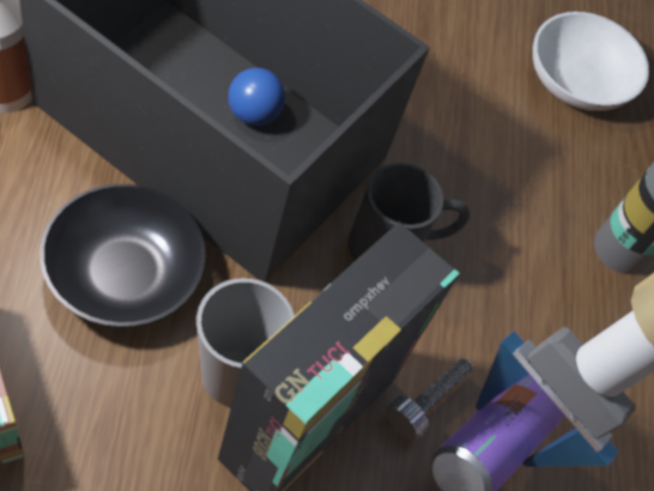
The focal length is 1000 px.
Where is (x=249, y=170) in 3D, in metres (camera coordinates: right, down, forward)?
(-0.063, -0.061, 0.820)

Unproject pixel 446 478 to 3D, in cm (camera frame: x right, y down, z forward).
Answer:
(9.2, 18.0, 77.4)

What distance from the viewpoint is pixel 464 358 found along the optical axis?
910mm

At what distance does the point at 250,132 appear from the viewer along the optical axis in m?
1.021

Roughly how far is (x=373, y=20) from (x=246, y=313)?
287 mm

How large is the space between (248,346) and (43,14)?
0.338m

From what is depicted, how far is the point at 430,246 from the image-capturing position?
994 millimetres

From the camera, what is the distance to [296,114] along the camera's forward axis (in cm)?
104.2

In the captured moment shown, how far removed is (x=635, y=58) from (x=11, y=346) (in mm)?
732

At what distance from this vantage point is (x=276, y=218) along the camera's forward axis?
2.770ft

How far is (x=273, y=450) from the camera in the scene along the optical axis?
0.734 m

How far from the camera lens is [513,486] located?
88.3cm

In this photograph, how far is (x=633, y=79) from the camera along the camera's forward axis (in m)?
1.124

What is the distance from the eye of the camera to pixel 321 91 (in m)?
1.023

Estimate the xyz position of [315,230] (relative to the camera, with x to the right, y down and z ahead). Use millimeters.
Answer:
(-11, -15, 978)
